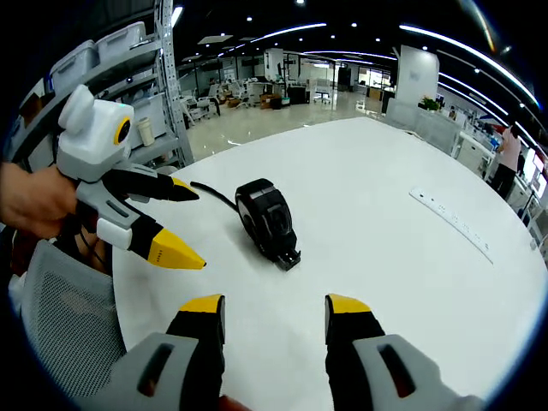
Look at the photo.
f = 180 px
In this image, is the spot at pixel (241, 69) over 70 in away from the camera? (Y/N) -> Y
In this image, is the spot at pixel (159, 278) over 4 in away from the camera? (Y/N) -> Y
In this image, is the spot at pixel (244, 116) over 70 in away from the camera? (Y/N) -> Y
